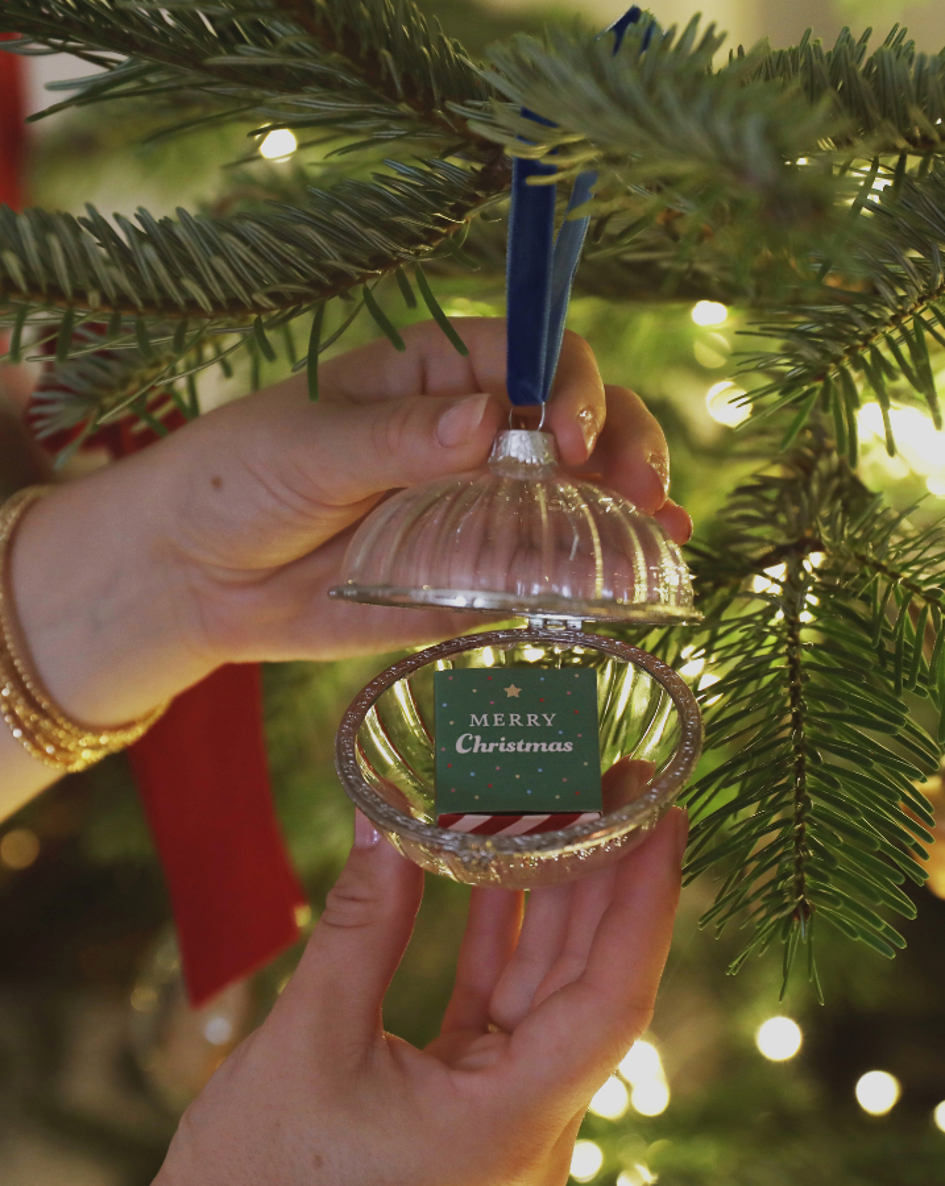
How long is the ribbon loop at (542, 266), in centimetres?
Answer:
roughly 9.2 cm
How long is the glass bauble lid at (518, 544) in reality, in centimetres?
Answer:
roughly 7.6 cm
